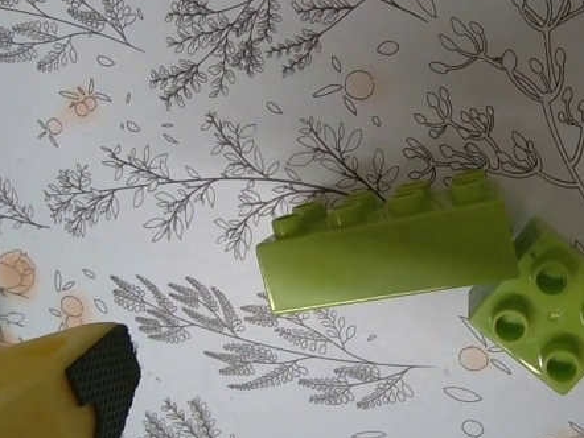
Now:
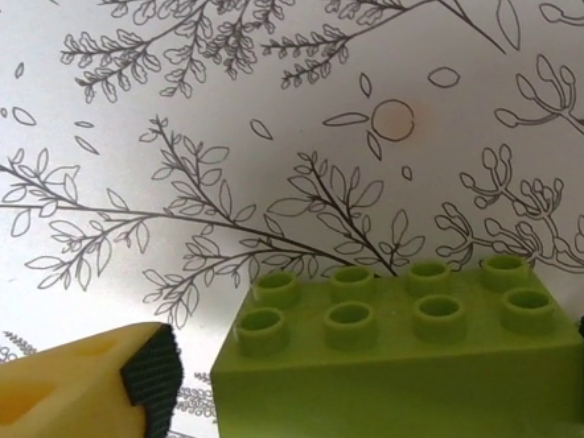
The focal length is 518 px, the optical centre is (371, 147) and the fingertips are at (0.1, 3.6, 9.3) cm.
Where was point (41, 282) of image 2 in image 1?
[154, 237]
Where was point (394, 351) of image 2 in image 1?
[376, 222]
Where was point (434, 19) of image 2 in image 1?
[373, 9]
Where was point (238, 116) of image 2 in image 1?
[258, 102]
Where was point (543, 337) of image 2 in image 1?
[478, 202]
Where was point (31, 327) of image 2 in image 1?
[151, 270]
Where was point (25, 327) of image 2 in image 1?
[148, 271]
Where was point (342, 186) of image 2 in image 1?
[334, 138]
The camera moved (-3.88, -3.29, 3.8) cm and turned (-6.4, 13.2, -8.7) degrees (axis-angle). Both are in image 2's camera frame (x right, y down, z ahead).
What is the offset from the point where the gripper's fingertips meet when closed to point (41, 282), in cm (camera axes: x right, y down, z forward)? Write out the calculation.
Match in image 1: (154, 237)
Lens distortion: small
Corrected for the turn = (154, 237) rotated by (6.4, -13.2, 8.7) degrees = (-9, 139)
Disparity in y = 139 - 282 = -143 px
Pixels from centre = 139 - 147 = -8 px
Depth = (focal length * move down - pixels from centre * move ahead) / disparity = (518 * (-3.29) - (-8) * 3.8) / (-143) = (-1704.22 - (-30.4)) / (-143) = -1673.82 / (-143) = 11.7 cm
Right of the camera ~ -7.6 cm
Down from the camera ~ 3.1 cm
From the fingertips = (right, down, depth) - fingertips = (-7.6, 3.1, 11.7) - (0.1, 3.6, 9.3) = (-7.7, -0.5, 2.4) cm
Between the fingers? no
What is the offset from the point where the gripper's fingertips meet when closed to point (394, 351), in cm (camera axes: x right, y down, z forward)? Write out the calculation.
Match in image 1: (376, 222)
Lens distortion: small
Corrected for the turn = (376, 222) rotated by (6.4, -13.2, 8.7) degrees = (248, 156)
Disparity in y = 156 - 351 = -195 px
Pixels from centre = 156 - 147 = 9 px
Depth = (focal length * move down - pixels from centre * move ahead) / disparity = (518 * (-3.29) - 9 * 3.8) / (-195) = (-1704.22 - 34.2) / (-195) = -1738.42 / (-195) = 8.9 cm
Right of the camera = (x - centre x) * depth / focal length = (394 - 371) * 8.9 / 518 = 0.4 cm
Down from the camera = (y - centre y) * depth / focal length = (351 - 147) * 8.9 / 518 = 3.5 cm
From the fingertips = (right, down, depth) - fingertips = (0.4, 3.5, 8.9) - (0.1, 3.6, 9.3) = (0.3, -0.1, -0.4) cm
Between the fingers? yes
